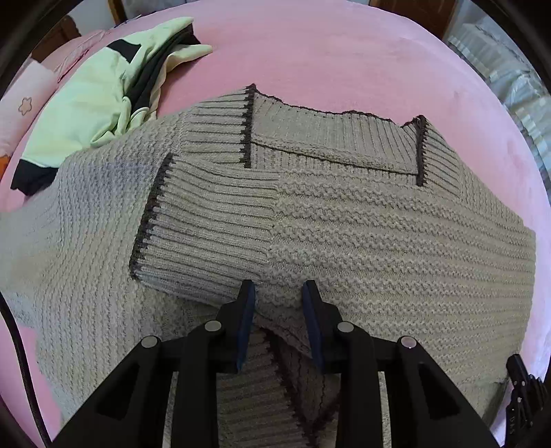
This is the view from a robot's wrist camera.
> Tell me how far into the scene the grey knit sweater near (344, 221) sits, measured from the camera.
11.7 centimetres
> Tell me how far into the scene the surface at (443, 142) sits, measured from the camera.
12.7 centimetres
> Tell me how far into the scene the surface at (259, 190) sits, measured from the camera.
11.9 centimetres
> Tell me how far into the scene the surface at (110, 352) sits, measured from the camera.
8.4 centimetres
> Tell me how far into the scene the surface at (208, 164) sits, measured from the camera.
12.2 centimetres
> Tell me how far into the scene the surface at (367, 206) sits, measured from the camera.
12.1 centimetres
